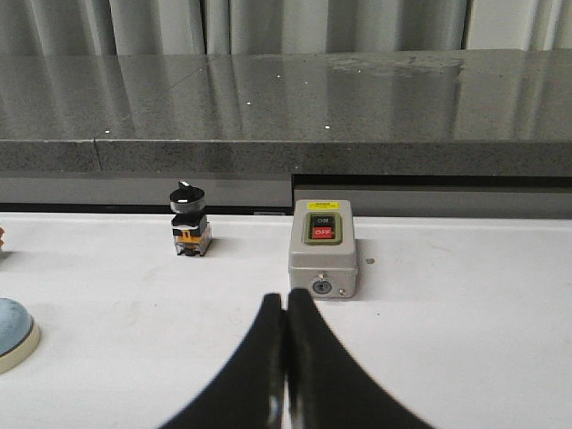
From where the camera is, is the surface at column 169, row 12 the more distant one compared to the surface at column 423, row 403?
Yes.
What's the z-distance of the surface at column 349, row 32 from the camera? Use inches.
42.3 in.
Identify the one closer to the camera: the surface at column 508, row 335 or the surface at column 277, row 310.
The surface at column 277, row 310.
How far does the surface at column 53, row 404 lie from the point of view of this shot? Use inches.
12.2 in.
Find the distance between the surface at column 416, row 350 and the camera. Use inches.
13.5 in.
The surface at column 423, row 403 from the surface at column 508, row 335, distance? Use inches.
4.0 in.
